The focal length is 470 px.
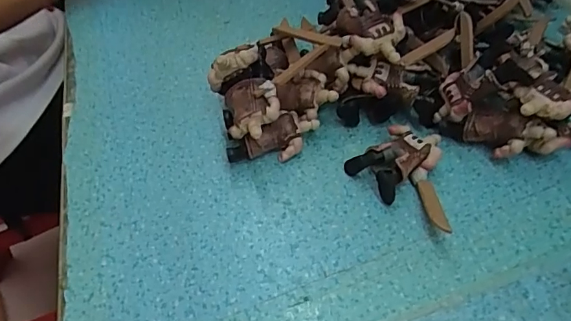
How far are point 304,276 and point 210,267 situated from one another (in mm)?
51

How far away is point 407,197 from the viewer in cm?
27.8

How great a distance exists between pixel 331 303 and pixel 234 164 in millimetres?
110

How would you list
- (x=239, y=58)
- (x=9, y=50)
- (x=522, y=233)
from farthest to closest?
1. (x=9, y=50)
2. (x=239, y=58)
3. (x=522, y=233)

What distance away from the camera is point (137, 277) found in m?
0.253

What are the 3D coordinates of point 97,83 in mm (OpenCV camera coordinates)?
(-148, -61, 373)

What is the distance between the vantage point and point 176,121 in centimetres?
33.4

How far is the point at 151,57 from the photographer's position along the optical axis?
39.0 centimetres

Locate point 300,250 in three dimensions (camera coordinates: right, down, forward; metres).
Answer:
(0.008, 0.049, 0.258)

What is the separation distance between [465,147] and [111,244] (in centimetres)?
22.2

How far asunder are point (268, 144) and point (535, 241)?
6.31 inches

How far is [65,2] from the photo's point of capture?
443 millimetres

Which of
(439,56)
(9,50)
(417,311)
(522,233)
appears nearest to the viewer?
(417,311)

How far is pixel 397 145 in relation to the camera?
27.8cm

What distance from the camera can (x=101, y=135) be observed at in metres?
0.329

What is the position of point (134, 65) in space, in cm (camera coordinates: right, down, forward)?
(-12.2, -7.7, 38.4)

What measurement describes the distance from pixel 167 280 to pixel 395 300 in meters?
0.118

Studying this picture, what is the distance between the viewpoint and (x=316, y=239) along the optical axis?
0.859 ft

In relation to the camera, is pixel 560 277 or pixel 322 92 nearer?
pixel 560 277

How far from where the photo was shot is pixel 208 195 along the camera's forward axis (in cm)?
28.7

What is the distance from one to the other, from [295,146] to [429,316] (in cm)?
12.7

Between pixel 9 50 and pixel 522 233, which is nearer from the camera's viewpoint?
pixel 522 233
